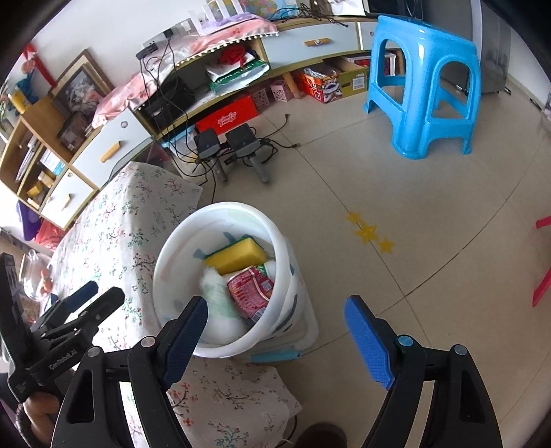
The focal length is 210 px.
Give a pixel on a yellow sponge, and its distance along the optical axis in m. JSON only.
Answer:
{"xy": [237, 257], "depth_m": 0.311}

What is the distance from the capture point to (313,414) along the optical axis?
368mm

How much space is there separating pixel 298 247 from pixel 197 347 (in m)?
0.394

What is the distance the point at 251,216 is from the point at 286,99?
89.2cm

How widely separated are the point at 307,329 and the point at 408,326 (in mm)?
259

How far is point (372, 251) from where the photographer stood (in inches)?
19.41

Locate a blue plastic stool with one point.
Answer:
[423, 79]

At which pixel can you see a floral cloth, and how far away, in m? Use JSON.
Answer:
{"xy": [137, 213], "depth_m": 0.316}

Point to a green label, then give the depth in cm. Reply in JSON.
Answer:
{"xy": [217, 296], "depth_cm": 28.3}

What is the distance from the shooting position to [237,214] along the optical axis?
0.267 m

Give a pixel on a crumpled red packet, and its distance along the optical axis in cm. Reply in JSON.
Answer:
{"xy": [251, 289], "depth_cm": 27.3}

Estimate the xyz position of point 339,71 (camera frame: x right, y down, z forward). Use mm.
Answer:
(286, -785, 709)

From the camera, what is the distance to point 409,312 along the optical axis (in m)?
0.408

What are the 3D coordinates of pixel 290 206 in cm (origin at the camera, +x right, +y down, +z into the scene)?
(3.9, -10.5, 61.2)

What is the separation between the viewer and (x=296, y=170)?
26.03 inches

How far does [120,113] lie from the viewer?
0.517 meters

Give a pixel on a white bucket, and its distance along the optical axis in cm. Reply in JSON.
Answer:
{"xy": [220, 208], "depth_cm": 26.4}

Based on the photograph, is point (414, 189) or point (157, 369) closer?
point (157, 369)

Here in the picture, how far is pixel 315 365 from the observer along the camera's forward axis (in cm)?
41.9

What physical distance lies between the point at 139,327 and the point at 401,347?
0.270m

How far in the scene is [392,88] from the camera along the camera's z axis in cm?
67.5
